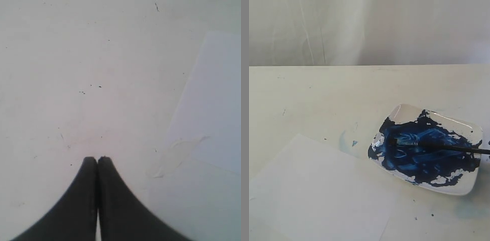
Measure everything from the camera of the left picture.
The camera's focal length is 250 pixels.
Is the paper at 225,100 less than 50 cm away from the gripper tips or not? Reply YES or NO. YES
